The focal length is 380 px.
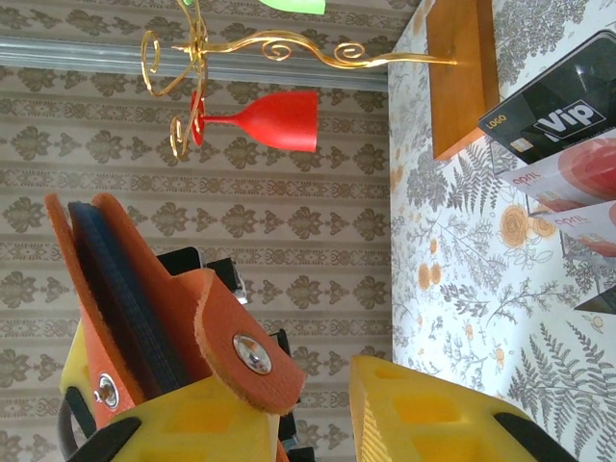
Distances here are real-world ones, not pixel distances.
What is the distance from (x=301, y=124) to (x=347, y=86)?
1.185 ft

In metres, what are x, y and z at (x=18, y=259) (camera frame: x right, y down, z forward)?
(-0.553, 0.054, 0.703)

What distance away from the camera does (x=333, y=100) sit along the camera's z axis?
81.6 cm

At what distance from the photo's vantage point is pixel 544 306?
0.316 m

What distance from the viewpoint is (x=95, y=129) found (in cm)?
74.8

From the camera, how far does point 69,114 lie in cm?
74.5

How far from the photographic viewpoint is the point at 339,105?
81.6 cm

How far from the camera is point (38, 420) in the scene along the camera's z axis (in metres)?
0.677

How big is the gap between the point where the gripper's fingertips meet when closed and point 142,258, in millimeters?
61

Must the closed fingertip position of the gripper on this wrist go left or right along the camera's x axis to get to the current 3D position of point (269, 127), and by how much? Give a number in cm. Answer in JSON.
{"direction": "left", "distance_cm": 5.8}

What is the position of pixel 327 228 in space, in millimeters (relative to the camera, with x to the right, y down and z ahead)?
(35, -4, 781)

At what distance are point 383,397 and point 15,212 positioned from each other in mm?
868

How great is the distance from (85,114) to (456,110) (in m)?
0.704

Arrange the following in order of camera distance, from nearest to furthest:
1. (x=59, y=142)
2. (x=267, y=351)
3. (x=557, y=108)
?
1. (x=267, y=351)
2. (x=557, y=108)
3. (x=59, y=142)

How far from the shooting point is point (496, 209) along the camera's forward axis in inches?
15.25

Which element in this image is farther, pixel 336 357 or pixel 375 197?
pixel 375 197

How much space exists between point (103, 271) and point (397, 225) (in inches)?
24.03

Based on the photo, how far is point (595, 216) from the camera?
0.194 m

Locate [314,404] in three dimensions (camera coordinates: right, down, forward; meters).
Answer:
(0.007, 0.343, 0.738)

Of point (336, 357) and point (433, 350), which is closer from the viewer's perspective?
point (433, 350)

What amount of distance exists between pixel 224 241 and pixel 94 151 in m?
0.314

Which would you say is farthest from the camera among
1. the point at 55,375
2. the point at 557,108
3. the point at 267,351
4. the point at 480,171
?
the point at 55,375

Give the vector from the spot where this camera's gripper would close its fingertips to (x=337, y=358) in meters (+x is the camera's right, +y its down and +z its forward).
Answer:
(0.052, 0.221, 0.660)

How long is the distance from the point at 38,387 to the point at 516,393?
0.780 m

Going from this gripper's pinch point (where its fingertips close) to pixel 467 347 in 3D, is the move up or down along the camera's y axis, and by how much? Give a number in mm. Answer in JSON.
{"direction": "down", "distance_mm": 101}

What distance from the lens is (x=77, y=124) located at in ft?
2.442

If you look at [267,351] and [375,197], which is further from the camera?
[375,197]
